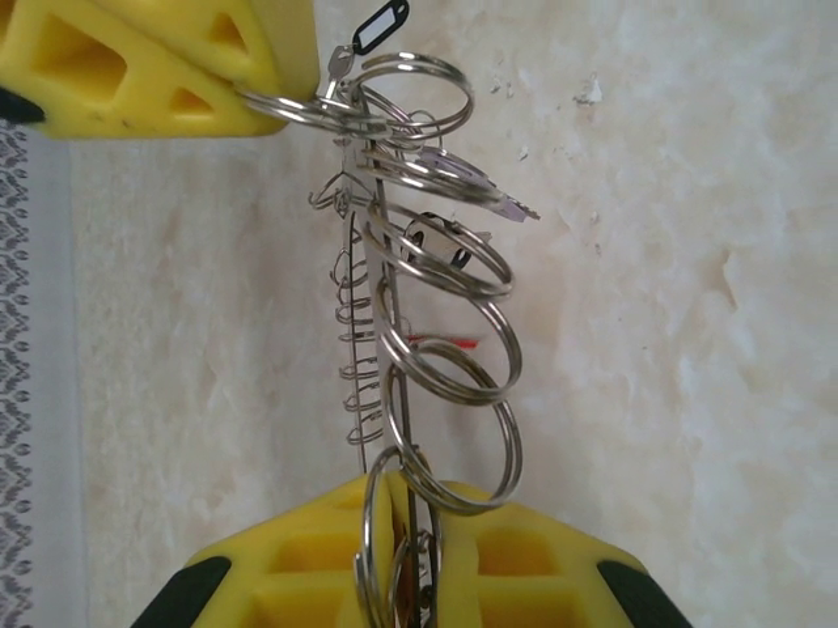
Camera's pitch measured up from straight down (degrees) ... 37°
